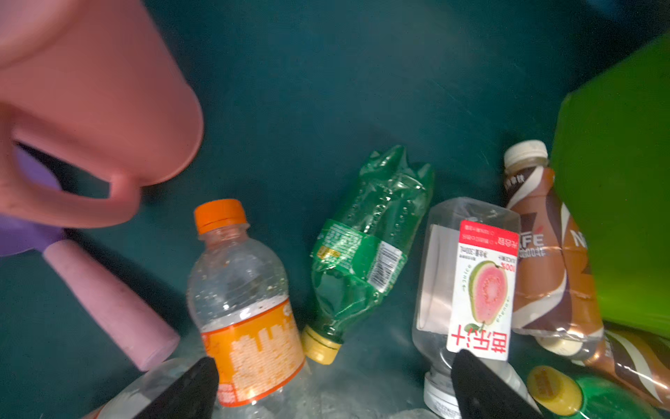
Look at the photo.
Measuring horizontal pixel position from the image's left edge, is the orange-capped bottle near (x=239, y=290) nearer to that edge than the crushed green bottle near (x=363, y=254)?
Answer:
yes
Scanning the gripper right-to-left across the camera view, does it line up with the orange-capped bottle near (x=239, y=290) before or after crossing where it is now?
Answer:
after
